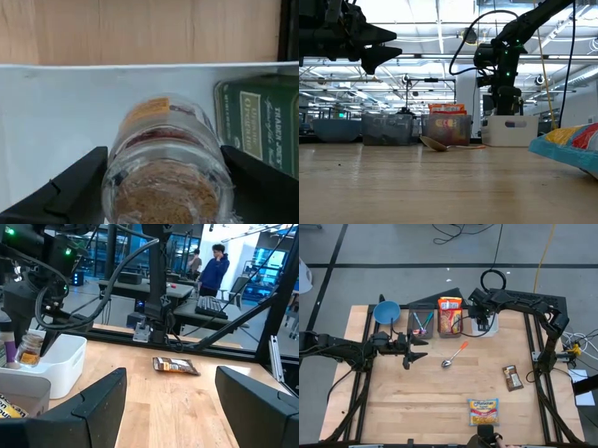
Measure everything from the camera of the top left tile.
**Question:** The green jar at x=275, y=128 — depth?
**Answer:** 5.1 inches

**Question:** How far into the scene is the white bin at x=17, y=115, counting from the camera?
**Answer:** 6.6 inches

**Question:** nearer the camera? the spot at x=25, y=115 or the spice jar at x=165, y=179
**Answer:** The spice jar at x=165, y=179

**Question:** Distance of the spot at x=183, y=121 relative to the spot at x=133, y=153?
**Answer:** 0.9 inches

